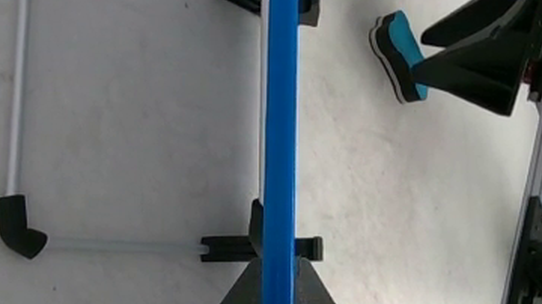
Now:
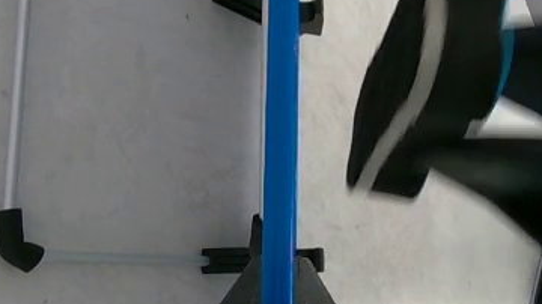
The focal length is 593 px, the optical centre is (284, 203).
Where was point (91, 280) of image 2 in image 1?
[97, 267]
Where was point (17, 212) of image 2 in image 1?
[20, 199]
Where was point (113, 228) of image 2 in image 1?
[118, 215]
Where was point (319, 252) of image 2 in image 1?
[317, 242]
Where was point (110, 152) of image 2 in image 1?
[114, 140]
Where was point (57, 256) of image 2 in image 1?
[64, 243]
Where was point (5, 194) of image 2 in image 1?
[8, 181]
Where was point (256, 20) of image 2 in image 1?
[253, 10]
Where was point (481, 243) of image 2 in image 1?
[459, 232]
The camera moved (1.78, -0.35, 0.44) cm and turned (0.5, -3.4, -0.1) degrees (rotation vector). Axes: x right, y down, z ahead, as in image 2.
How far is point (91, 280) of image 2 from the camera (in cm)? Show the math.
Match in image 1: (97, 267)
Lens distortion: small
Without the rotation = (97, 267) rotated by (-0.5, 3.4, 0.1) degrees = (135, 271)
Parallax in x = 135 − 91 = 44 px
Pixels from centre = 135 − 284 = -149 px
Depth = (focal length × move right − pixels from centre × move ahead) / parallax = (593 × 1.78 − (-149) × 0.44) / 44 = (1055.54 − (-65.56)) / 44 = 1121.1 / 44 = 25.5 cm
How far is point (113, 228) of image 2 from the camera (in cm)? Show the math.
Match in image 1: (118, 215)
Lens distortion: small
Without the rotation = (118, 215) rotated by (-0.5, 3.4, 0.1) degrees = (155, 220)
Parallax in x = 155 − 113 = 42 px
Pixels from centre = 155 − 284 = -129 px
Depth = (focal length × move right − pixels from centre × move ahead) / parallax = (593 × 1.78 − (-129) × 0.44) / 42 = (1055.54 − (-56.76)) / 42 = 1112.3 / 42 = 26.5 cm
